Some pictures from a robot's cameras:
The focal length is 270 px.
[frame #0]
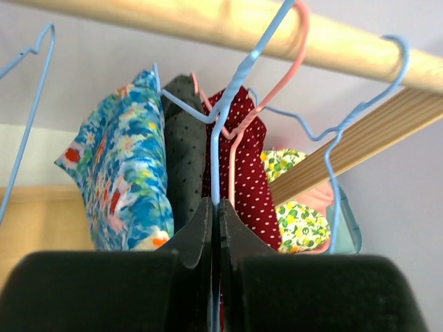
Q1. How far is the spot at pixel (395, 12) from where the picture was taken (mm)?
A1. Roughly 499 millimeters

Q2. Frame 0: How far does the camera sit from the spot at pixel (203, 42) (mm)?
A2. Roughly 135 millimeters

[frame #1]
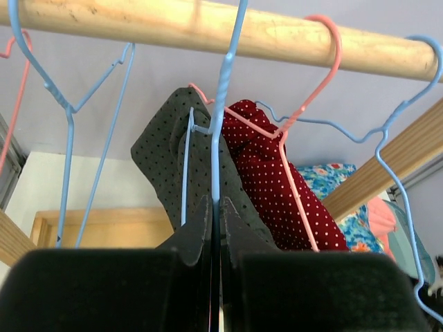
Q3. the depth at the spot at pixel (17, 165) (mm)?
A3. Roughly 668 millimeters

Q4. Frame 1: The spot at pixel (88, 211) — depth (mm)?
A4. Roughly 582 millimeters

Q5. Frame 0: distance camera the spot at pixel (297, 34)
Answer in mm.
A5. Roughly 147 millimeters

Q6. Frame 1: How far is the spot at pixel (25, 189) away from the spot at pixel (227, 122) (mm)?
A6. Roughly 519 millimeters

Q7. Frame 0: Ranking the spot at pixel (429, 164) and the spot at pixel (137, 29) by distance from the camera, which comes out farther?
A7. The spot at pixel (429, 164)

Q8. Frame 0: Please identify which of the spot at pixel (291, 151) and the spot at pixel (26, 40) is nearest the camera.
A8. The spot at pixel (26, 40)

